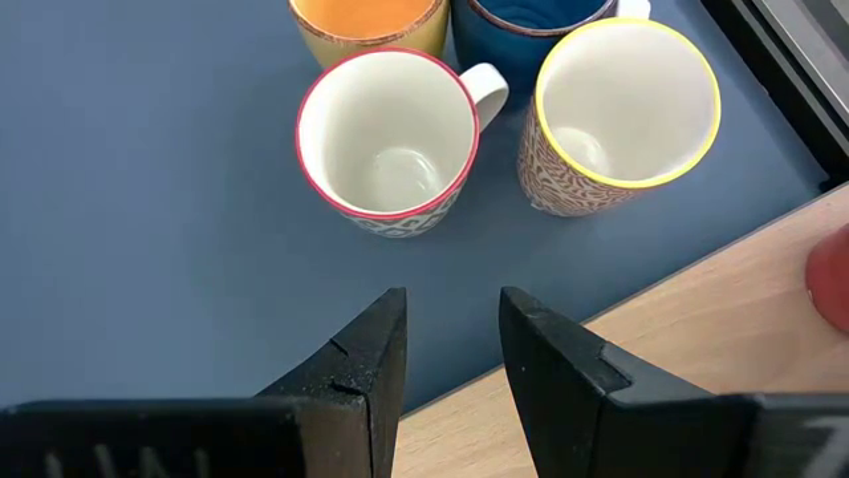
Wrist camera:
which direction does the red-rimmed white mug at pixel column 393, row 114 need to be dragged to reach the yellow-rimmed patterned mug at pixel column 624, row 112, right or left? right
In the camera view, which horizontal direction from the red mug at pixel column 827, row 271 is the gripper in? left
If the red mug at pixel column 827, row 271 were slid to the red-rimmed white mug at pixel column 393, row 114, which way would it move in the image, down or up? up
